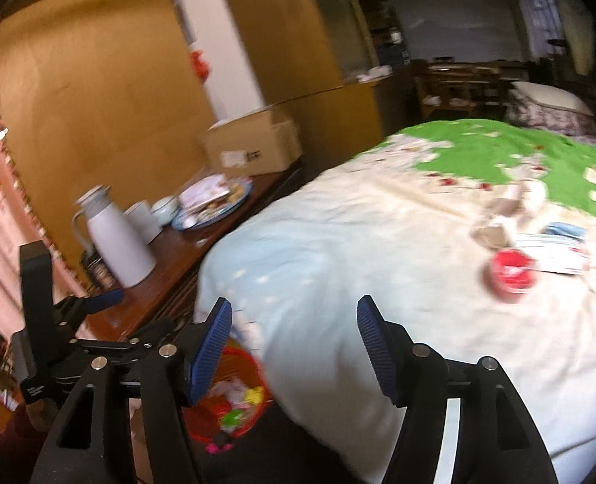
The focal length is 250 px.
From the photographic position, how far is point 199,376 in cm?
7.2

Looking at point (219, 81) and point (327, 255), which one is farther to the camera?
point (219, 81)

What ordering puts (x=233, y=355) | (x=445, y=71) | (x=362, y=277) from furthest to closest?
1. (x=445, y=71)
2. (x=233, y=355)
3. (x=362, y=277)

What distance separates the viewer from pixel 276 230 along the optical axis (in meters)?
0.40

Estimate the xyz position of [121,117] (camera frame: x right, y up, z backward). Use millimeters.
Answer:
(-731, 512, -737)

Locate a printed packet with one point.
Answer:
[553,248]

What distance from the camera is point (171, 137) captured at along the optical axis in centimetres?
97.0

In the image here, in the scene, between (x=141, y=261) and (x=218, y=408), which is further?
(x=141, y=261)

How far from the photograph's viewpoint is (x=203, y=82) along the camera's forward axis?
1.07 m

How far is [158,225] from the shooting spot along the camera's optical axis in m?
0.87

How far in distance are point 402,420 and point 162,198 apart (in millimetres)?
1117

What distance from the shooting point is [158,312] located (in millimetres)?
543

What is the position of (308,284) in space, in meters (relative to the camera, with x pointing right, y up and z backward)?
(0.012, -0.051, -0.293)

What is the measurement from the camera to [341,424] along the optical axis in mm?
160

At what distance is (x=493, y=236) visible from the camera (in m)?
0.21

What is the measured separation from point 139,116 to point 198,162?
0.39 metres

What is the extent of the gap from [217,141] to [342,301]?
100.8cm

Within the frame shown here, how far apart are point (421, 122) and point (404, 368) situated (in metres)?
2.07
